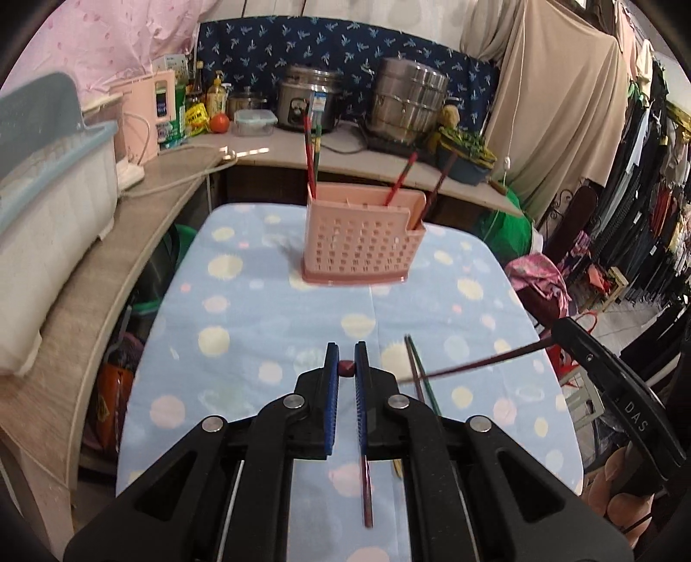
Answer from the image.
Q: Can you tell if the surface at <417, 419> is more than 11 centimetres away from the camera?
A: No
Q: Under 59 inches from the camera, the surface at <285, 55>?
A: Yes
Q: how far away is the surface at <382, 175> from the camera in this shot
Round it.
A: ~72 centimetres
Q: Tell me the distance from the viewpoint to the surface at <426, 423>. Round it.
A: ~6 centimetres
